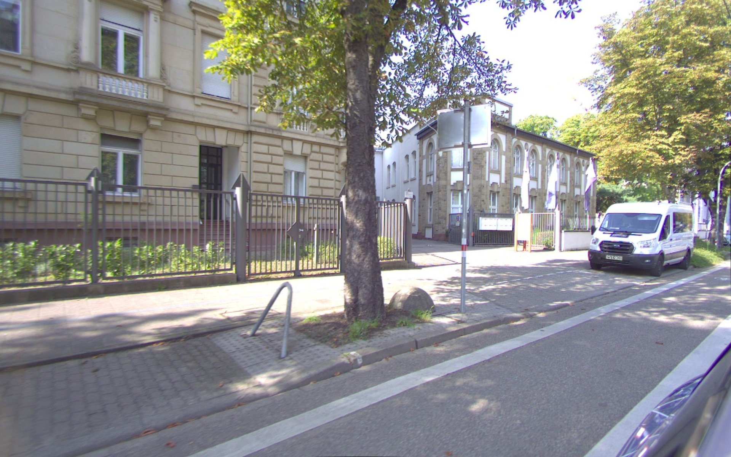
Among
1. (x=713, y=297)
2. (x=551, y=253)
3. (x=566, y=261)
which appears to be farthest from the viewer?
(x=551, y=253)

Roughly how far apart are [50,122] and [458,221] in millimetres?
18609

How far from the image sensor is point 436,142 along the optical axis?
7799 millimetres

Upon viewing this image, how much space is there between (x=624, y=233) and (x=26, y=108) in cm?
1850

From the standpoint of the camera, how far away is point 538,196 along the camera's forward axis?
29827mm

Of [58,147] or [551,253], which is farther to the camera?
[551,253]

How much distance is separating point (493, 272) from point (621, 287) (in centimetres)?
313

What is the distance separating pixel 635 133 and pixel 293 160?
56.9 ft

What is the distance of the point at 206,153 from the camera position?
1560cm

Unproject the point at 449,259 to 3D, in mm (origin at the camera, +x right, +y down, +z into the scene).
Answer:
(3261, 1261, 13871)

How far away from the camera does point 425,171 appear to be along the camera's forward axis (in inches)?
1118

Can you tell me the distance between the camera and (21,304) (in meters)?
5.96

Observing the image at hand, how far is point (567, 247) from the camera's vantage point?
19065mm

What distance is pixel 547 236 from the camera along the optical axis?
19816 mm

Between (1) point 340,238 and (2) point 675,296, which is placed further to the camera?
(1) point 340,238

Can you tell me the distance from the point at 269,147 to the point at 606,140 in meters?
15.5

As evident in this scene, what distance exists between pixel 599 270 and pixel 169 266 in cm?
1303

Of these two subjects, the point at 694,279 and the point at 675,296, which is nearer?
the point at 675,296

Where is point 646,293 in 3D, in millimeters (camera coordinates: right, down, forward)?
(6592, 1536, 8715)

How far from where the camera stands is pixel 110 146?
39.6 feet

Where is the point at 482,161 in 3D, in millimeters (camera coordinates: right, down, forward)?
(7918, -3937, 24588)

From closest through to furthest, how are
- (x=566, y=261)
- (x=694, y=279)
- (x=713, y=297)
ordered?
1. (x=713, y=297)
2. (x=694, y=279)
3. (x=566, y=261)

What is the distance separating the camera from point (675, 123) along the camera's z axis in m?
15.9
